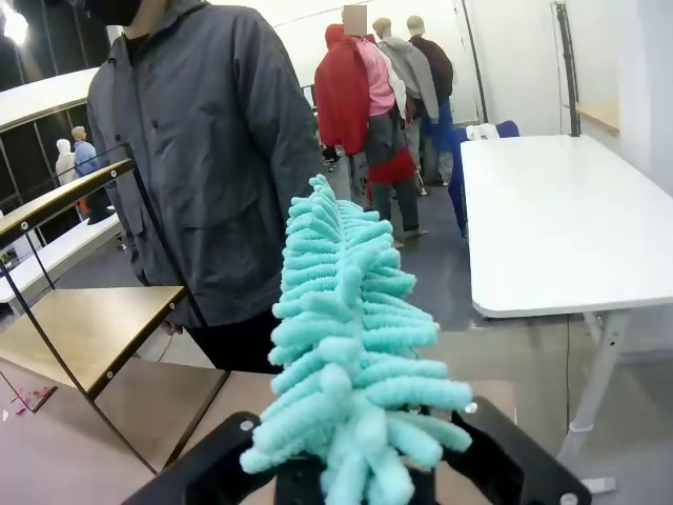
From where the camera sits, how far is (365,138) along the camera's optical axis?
92.51 inches

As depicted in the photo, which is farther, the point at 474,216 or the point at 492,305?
the point at 474,216

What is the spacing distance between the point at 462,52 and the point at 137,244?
14.330 ft

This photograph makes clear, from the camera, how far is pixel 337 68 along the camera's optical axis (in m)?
2.13

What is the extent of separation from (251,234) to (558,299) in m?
0.54

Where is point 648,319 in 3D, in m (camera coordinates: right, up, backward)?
(1.287, -0.232, -1.171)

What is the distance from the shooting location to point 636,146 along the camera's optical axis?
40.12 inches

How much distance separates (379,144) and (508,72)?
6.160ft

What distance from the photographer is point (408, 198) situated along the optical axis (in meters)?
2.61

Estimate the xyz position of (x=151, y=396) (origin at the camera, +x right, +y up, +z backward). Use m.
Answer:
(-0.297, -0.214, -0.533)

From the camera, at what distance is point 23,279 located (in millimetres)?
1376

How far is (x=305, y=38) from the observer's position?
201.17 inches

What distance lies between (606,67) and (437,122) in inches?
64.88

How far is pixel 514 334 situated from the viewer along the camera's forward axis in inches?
64.22

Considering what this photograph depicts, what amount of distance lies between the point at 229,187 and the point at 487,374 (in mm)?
1331

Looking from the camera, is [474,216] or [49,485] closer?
[49,485]

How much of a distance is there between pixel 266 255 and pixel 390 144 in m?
1.89

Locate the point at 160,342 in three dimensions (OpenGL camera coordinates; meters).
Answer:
(-1.184, -0.531, -2.316)

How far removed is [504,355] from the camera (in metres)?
1.54

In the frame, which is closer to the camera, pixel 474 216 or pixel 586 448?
pixel 474 216

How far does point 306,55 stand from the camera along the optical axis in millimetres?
5248

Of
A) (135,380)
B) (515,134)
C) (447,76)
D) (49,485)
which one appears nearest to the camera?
(49,485)

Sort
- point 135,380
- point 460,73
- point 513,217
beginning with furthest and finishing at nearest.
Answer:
point 460,73, point 513,217, point 135,380
